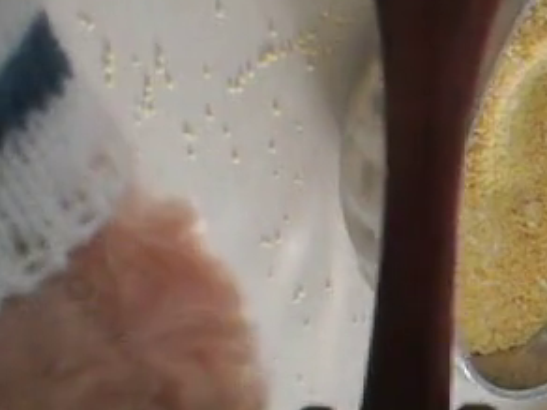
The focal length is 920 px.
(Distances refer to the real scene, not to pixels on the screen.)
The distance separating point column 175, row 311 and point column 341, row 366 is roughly 19.1 cm.
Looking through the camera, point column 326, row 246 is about 27.4 cm away.
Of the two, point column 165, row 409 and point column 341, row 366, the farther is point column 341, row 366.
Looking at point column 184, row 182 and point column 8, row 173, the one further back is point column 184, row 182.
